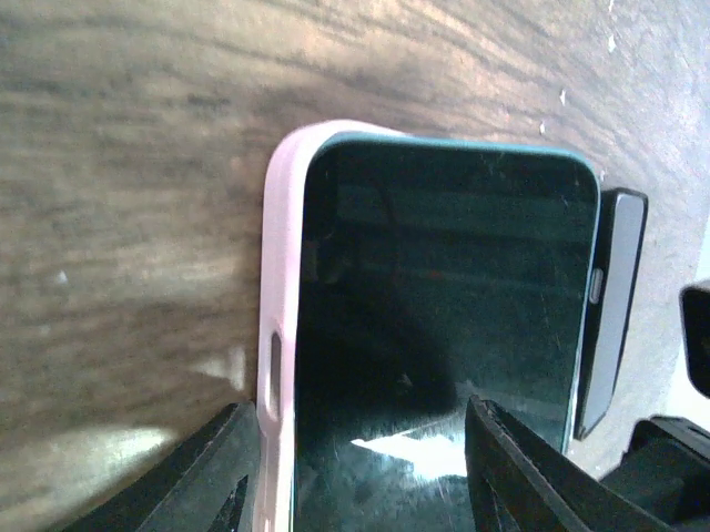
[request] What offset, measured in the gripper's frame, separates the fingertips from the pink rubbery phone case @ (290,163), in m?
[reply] 0.014 meters left, 0.054 meters up and 0.016 meters forward.
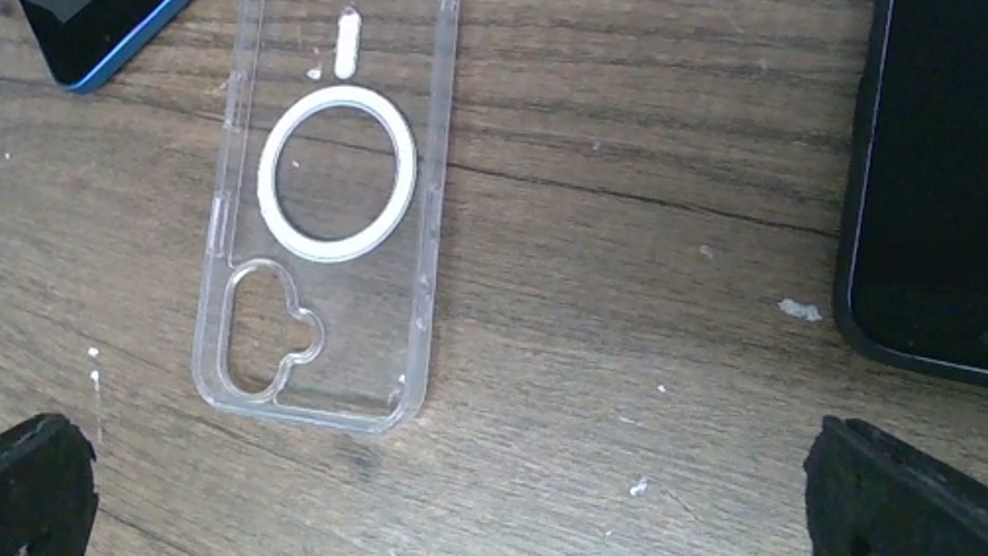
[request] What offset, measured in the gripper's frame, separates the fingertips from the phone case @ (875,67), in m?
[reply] 0.100 meters right, 0.022 meters up and 0.103 meters forward.
